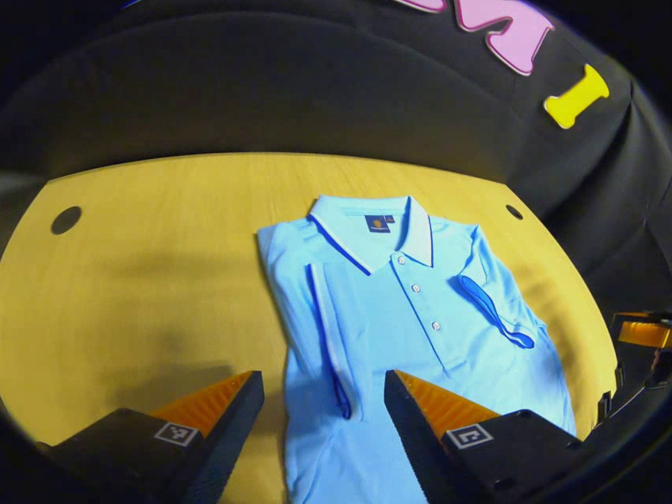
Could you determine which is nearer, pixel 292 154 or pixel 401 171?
pixel 292 154

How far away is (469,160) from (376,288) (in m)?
0.421

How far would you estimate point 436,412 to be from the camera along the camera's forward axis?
0.269ft

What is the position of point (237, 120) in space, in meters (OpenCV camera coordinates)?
(-0.127, -0.195, 0.274)

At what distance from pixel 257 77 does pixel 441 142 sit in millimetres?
330

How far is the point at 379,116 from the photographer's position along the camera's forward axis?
32.0cm

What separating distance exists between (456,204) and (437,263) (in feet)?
0.640

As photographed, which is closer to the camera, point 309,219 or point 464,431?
point 464,431

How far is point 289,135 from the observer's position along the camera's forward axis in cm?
33.1

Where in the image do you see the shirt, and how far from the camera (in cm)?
(406,322), 22.5 cm

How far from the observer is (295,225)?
271 millimetres

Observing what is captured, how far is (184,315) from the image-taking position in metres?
0.178

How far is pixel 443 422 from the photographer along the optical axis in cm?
7.2

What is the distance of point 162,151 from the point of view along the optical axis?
0.283 m

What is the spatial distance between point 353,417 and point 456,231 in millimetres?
314

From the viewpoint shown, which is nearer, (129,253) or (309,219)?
(129,253)

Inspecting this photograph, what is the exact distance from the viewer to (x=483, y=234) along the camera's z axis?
34.9 centimetres

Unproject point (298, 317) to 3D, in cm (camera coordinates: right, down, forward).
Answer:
(-2.9, 5.7, 19.0)
